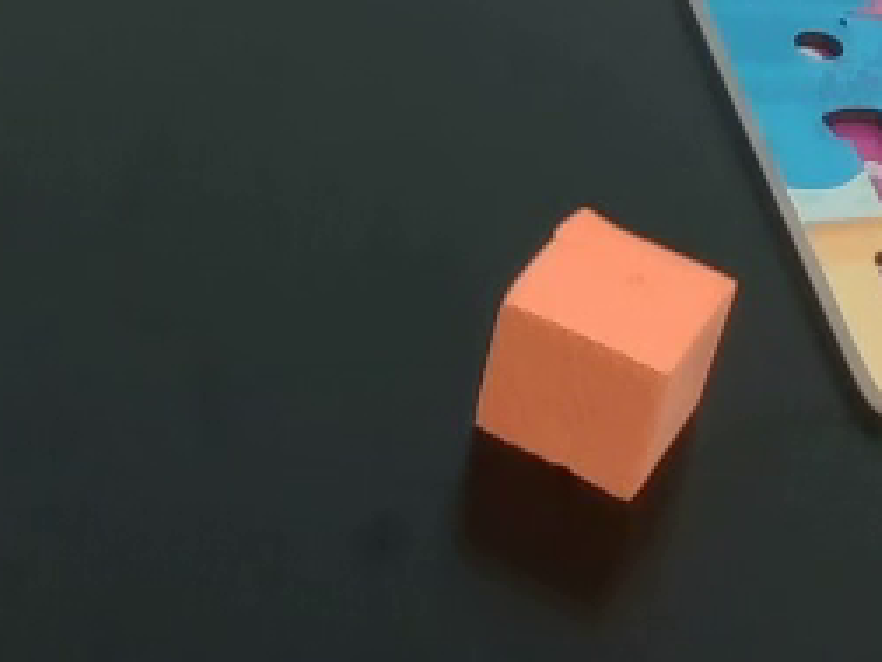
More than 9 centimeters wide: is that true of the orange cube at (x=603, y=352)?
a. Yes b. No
b
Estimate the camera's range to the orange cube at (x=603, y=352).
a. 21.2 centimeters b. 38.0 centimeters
b
